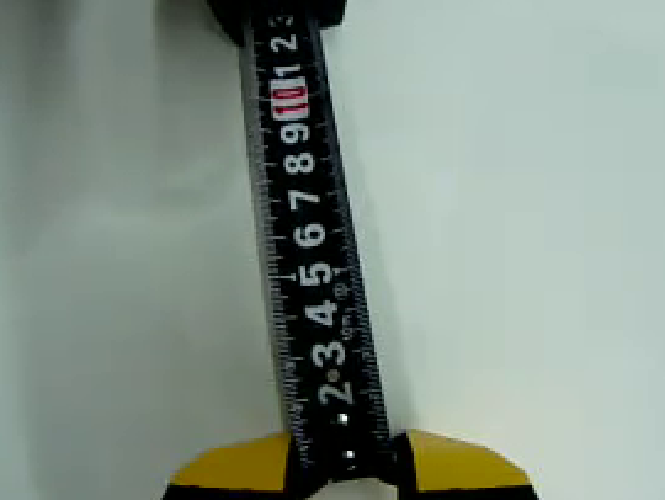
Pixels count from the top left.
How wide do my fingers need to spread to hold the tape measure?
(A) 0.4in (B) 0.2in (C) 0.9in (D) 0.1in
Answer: (C) 0.9in
